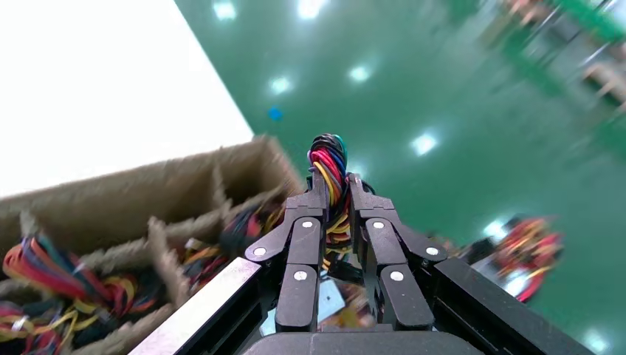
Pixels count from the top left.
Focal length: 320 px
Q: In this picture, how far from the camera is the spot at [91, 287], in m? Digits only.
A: 0.300
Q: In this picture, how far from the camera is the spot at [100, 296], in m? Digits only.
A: 0.305
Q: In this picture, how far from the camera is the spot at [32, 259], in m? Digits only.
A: 0.265
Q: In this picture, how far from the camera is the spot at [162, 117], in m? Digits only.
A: 0.772
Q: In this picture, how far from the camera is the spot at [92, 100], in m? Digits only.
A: 0.726
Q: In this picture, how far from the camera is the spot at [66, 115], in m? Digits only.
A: 0.684
